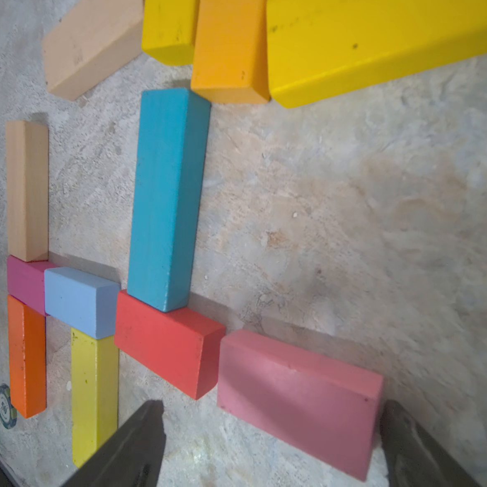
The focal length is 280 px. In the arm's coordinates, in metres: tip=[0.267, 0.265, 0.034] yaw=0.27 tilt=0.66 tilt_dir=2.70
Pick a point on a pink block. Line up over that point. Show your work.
Pink block: pixel (296, 403)
Going straight down, the gripper lands at: (279, 403)
Error right in the image ≈ 0.007 m
Error up in the image ≈ 0.002 m
Image right, in the arm's axes = (cos(yaw), sin(yaw)) = (cos(0.27), sin(0.27)) = (0.964, 0.267)
Image up, in the arm's axes = (-sin(yaw), cos(yaw)) = (-0.267, 0.964)
Move = error right × image right + error up × image up = 0.007 × (0.964, 0.267) + 0.002 × (-0.267, 0.964) = (0.006, 0.004) m
New position = tip + move = (0.267, 0.265) + (0.006, 0.004) = (0.273, 0.269) m
Length of the move = √(0.006² + 0.004²) = 0.007 m
Lined up before the move (within 0.02 m)? 0.007 < 0.02, so yes
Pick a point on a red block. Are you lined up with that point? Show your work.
Red block: pixel (163, 338)
Going straight down, the gripper lands at: (279, 403)
Error right in the image ≈ -0.060 m
Error up in the image ≈ 0.011 m
Image right, in the arm's axes = (cos(yaw), sin(yaw)) = (cos(0.27), sin(0.27)) = (0.964, 0.267)
Image up, in the arm's axes = (-sin(yaw), cos(yaw)) = (-0.267, 0.964)
Move = error right × image right + error up × image up = -0.060 × (0.964, 0.267) + 0.011 × (-0.267, 0.964) = (-0.061, -0.005) m
New position = tip + move = (0.267, 0.265) + (-0.061, -0.005) = (0.206, 0.260) m
Length of the move = √((-0.061)² + (-0.005)²) = 0.061 m
Lined up (within 0.02 m)? 0.061 ≥ 0.02, so no
